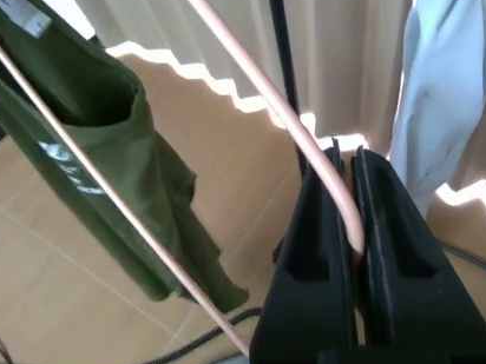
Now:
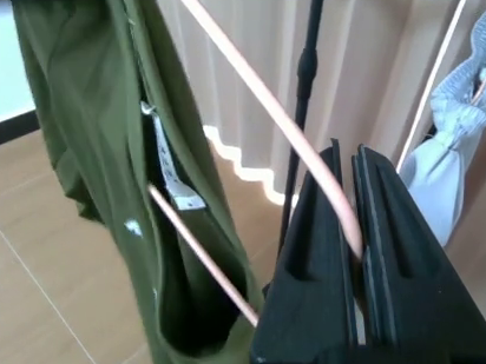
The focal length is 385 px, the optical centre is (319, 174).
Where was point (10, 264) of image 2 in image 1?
[50, 257]
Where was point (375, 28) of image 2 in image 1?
out of view
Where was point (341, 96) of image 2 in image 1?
out of view
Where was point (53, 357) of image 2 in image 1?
[121, 329]
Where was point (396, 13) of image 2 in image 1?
out of view
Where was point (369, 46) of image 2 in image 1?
out of view
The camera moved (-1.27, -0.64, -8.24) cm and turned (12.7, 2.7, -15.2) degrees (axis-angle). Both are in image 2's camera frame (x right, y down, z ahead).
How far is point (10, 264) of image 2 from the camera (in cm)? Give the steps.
In image 1: (50, 257)
Lens distortion: too large to triangulate
Estimated depth ≈ 112.0 cm
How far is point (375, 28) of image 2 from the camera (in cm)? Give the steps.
In image 1: out of view, so can't triangulate
Estimated depth ≈ 69.3 cm
